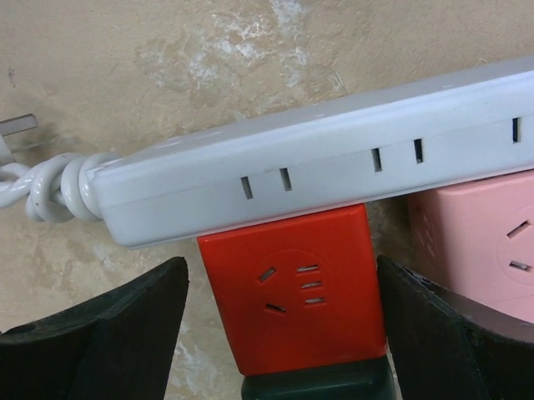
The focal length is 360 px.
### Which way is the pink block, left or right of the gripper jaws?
right

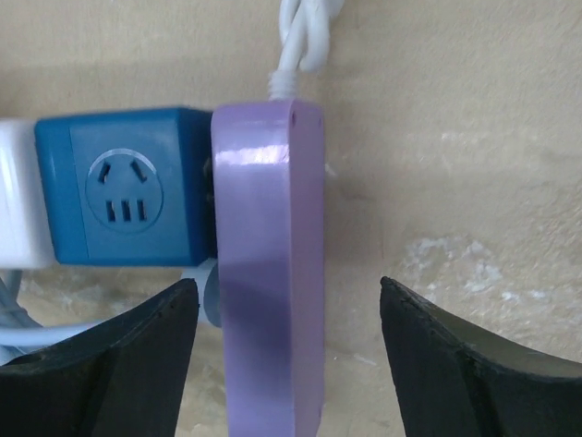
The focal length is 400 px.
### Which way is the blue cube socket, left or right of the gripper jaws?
left

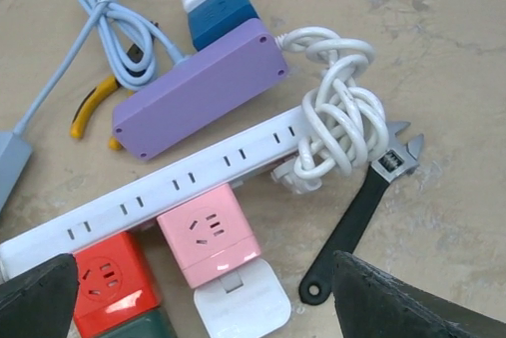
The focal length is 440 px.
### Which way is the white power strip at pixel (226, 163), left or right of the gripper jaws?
right

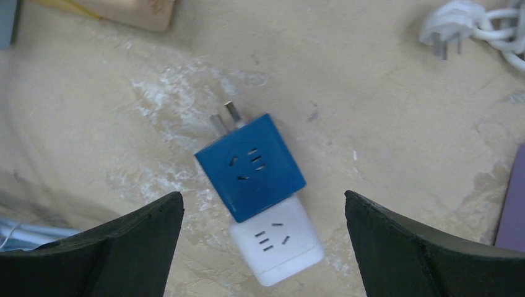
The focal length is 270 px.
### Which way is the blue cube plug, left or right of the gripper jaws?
left

